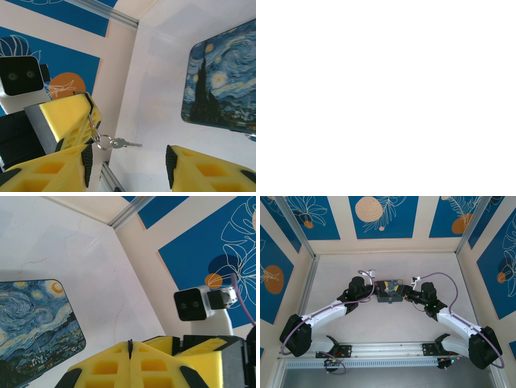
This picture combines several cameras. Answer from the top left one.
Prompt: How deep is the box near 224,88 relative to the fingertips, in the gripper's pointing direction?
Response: ~10.8 centimeters

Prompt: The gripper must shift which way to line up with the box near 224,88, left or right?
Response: right

